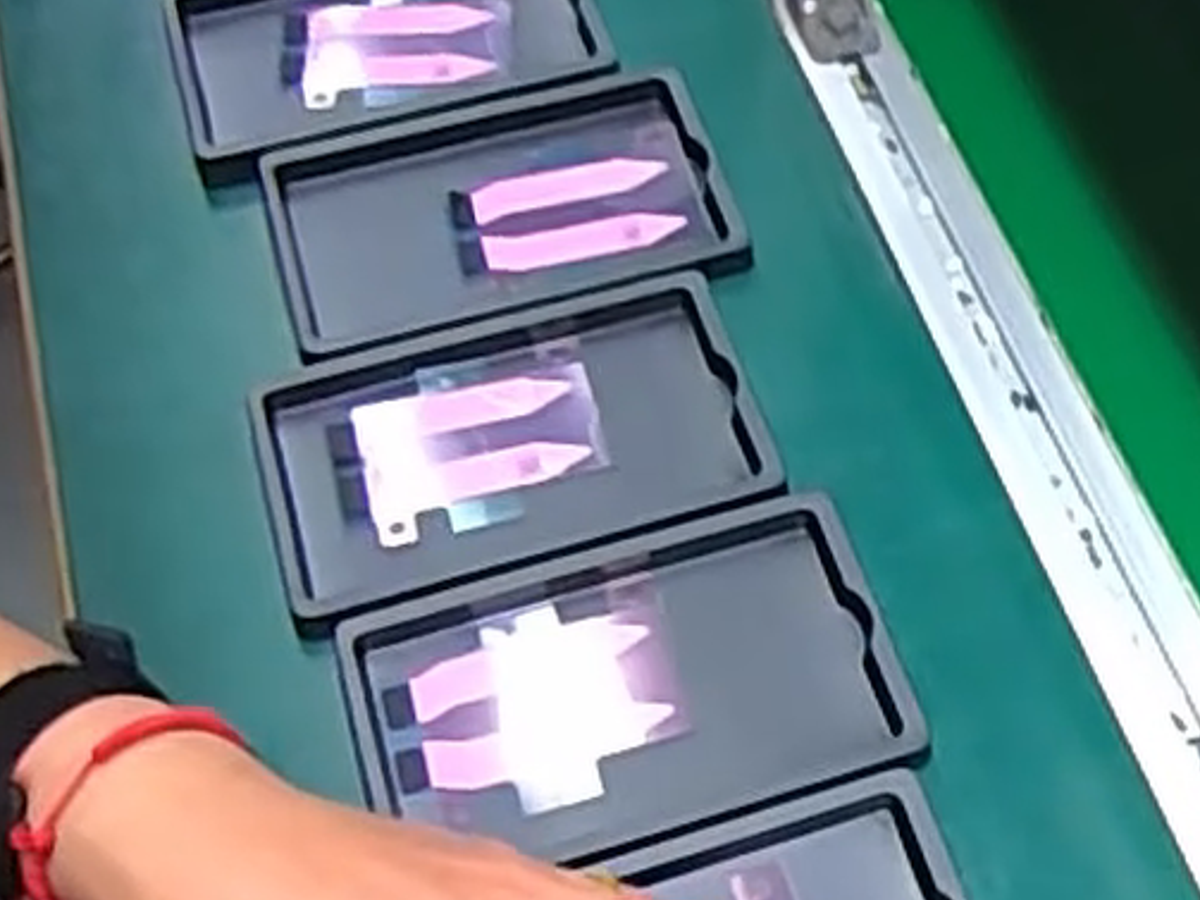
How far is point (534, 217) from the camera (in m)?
0.593
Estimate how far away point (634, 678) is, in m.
0.494
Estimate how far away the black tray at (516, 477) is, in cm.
54.8
